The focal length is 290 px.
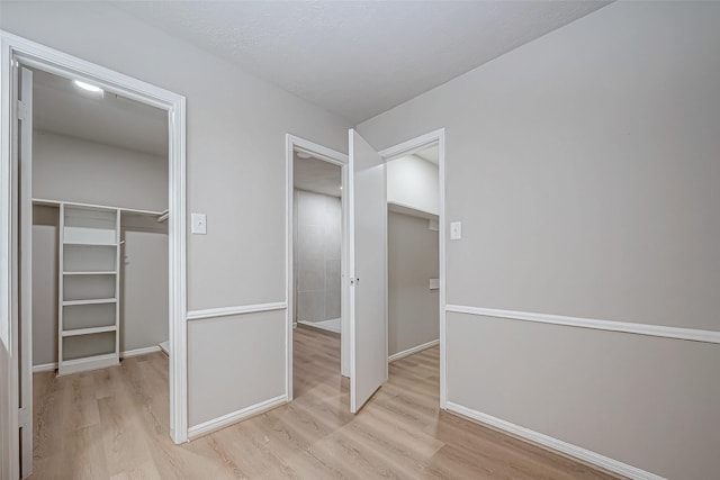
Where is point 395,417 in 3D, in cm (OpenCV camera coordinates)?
(25, 126, 207)

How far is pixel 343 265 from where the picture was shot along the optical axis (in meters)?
3.06

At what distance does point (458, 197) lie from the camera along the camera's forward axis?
221cm

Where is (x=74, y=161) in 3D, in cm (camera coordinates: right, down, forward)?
(-311, -86, 318)

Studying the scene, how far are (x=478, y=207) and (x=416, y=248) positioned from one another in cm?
160

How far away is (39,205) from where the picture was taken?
295cm

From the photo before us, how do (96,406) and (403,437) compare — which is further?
(96,406)

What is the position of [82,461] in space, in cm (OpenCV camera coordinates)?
(-154, 123, 161)

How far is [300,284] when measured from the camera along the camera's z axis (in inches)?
205

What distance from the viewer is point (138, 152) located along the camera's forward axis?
11.8 ft

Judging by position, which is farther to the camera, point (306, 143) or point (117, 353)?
point (117, 353)

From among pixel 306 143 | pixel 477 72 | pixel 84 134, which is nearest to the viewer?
pixel 477 72

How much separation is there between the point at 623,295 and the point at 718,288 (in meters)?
0.32

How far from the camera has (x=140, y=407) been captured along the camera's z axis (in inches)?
86.8

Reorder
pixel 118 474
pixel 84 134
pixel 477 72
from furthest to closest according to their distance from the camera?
1. pixel 84 134
2. pixel 477 72
3. pixel 118 474

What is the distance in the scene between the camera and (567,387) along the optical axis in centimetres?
168

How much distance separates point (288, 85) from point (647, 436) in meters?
3.12

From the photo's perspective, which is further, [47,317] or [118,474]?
[47,317]

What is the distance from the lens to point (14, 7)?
1335 mm

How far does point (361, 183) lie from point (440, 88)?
3.31ft

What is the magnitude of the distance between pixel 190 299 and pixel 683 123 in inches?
111

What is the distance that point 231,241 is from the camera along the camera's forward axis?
6.72 feet

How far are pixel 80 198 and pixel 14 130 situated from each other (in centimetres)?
234
